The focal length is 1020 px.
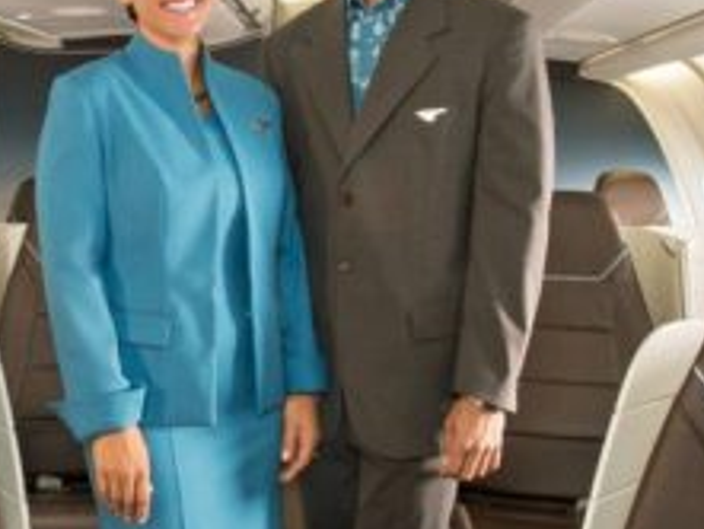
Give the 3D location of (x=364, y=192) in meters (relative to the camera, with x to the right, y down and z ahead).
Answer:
(0.01, -0.15, 2.05)

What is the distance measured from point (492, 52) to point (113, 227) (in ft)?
2.69

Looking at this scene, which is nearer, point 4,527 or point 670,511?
point 670,511

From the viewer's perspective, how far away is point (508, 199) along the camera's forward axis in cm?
200

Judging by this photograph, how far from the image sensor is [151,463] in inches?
77.0

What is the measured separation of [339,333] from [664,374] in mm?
676

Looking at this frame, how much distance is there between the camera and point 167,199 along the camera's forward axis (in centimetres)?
192

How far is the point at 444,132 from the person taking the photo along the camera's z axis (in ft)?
6.64

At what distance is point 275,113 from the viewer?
2.12 metres

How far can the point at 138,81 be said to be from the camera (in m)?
1.98

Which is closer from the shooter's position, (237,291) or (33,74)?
(237,291)

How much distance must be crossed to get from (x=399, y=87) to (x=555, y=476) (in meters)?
1.71

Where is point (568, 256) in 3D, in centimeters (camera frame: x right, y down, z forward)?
(66, -3, 335)

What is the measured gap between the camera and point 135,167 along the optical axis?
194 cm

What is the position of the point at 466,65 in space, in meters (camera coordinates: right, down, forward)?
(0.21, -0.39, 2.03)

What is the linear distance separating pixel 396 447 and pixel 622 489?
21.0 inches

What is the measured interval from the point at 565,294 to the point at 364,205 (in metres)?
1.45

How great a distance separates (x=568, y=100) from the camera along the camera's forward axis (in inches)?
428

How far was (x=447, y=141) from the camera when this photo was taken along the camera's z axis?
2.03m

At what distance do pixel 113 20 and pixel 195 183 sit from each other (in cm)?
645

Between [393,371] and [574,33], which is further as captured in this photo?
[574,33]

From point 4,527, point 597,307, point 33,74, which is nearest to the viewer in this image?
point 4,527

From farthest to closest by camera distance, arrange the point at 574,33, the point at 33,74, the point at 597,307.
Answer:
the point at 33,74 > the point at 574,33 > the point at 597,307
